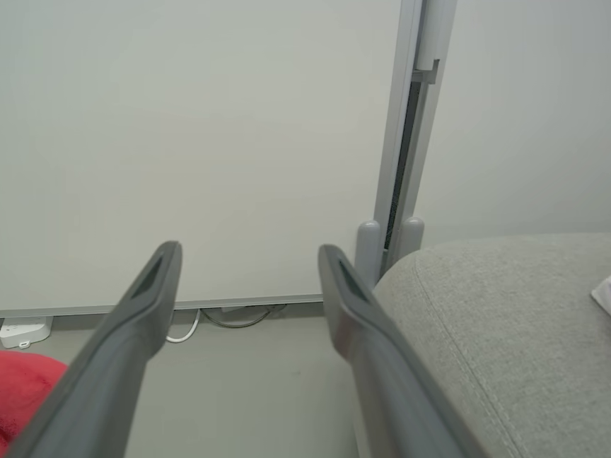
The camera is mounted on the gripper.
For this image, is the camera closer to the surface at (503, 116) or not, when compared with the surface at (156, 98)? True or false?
False.

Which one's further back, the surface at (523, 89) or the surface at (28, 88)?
The surface at (523, 89).

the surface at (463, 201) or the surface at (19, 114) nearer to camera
The surface at (19, 114).

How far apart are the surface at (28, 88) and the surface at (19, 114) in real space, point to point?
About 43 mm.

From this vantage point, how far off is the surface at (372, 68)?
About 519 mm.

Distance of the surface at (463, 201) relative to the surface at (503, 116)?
About 147 mm.

